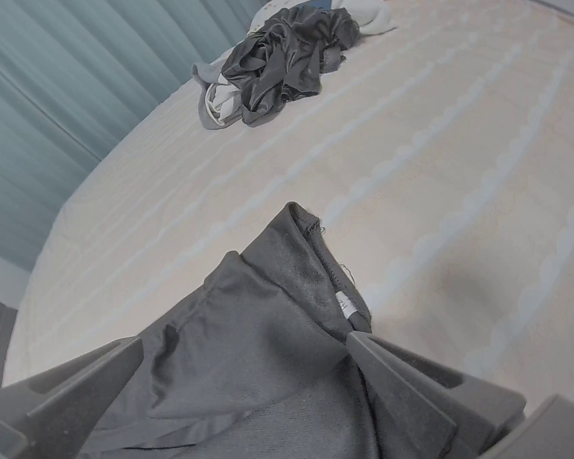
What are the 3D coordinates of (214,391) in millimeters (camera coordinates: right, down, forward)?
(-49, 122, 139)

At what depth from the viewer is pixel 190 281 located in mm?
220

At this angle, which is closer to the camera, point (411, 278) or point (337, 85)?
point (411, 278)

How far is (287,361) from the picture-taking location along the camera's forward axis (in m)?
0.134

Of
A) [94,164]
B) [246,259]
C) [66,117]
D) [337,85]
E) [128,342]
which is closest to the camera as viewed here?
[128,342]

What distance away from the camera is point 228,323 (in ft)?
0.555

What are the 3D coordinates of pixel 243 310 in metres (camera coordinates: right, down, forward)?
(-0.033, 0.065, 0.170)

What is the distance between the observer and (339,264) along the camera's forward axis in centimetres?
17.3

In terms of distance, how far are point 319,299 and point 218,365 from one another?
3.64 inches

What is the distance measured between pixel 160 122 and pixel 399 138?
0.802m

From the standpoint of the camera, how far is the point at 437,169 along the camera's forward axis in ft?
0.583

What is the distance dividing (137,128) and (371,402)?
4.122 feet

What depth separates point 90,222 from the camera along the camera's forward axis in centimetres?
48.6

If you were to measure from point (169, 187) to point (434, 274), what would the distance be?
1.264ft

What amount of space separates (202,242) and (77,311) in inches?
12.83

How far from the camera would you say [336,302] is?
0.152 m

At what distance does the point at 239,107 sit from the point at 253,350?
1.213 feet

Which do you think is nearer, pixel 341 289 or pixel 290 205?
pixel 341 289

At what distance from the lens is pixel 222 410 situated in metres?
0.130

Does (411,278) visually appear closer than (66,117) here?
Yes

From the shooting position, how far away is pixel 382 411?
0.103 metres

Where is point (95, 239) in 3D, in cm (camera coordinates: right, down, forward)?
(-44.7, 2.5, 40.6)

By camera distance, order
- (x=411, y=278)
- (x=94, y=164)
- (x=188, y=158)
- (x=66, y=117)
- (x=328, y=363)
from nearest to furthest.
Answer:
1. (x=328, y=363)
2. (x=411, y=278)
3. (x=188, y=158)
4. (x=66, y=117)
5. (x=94, y=164)
